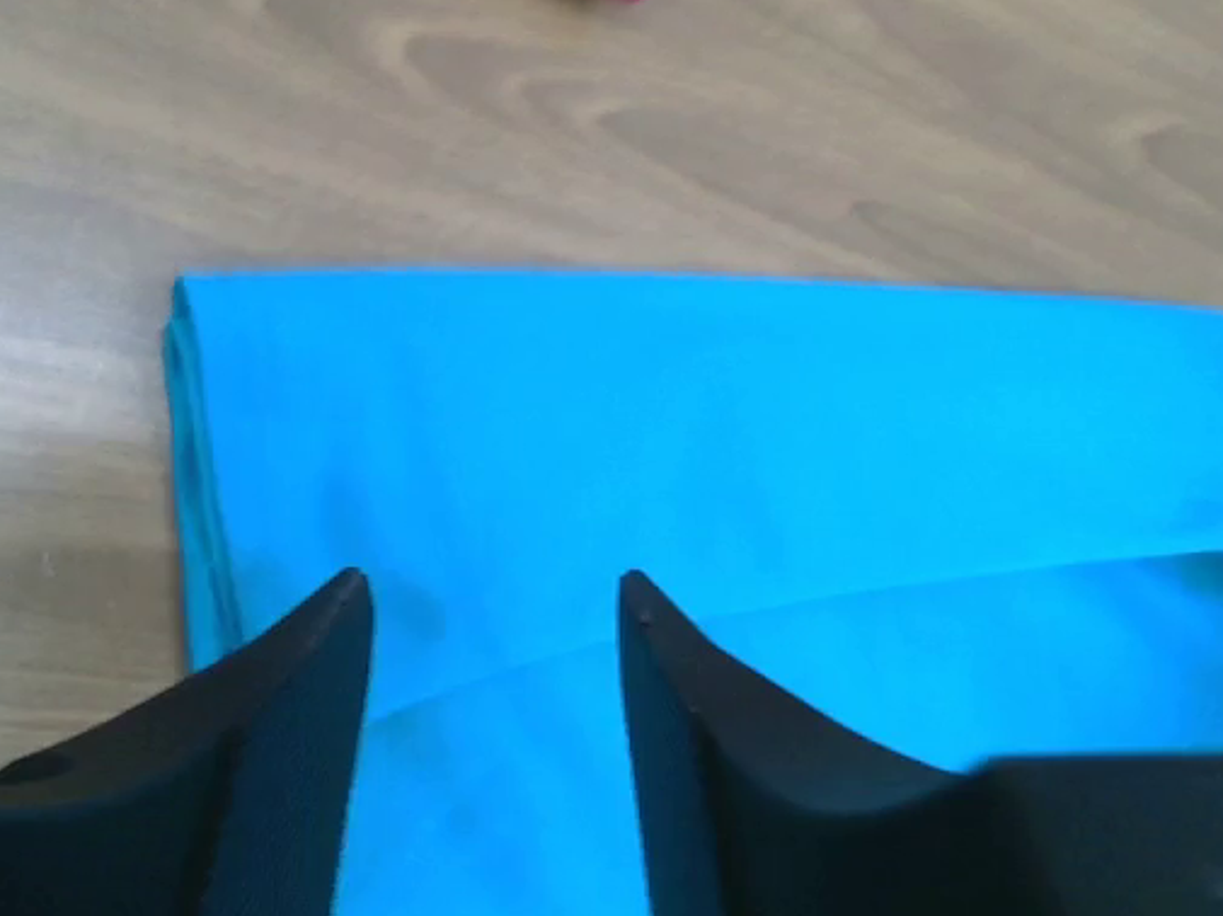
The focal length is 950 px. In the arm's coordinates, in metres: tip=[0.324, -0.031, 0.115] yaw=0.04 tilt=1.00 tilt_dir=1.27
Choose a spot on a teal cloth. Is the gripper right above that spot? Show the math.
Teal cloth: pixel (994, 522)
Spot straight below the gripper: (340, 564)
Error right in the image ~ 0.234 m
Error up in the image ~ 0.007 m
Image right, in the arm's axes = (cos(yaw), sin(yaw)) = (cos(0.04), sin(0.04)) = (0.999, 0.040)
Image up, in the arm's axes = (-sin(yaw), cos(yaw)) = (-0.040, 0.999)
Move = error right * image right + error up * image up = 0.234 * (0.999, 0.040) + 0.007 * (-0.040, 0.999) = (0.233, 0.016) m
New position = tip + move = (0.324, -0.031) + (0.233, 0.016) = (0.557, -0.015) m
Distance to move = sqrt(0.233**2 + 0.016**2) = 0.234 m
Lined up (within 0.02 m)? 0.234 >= 0.02, so no
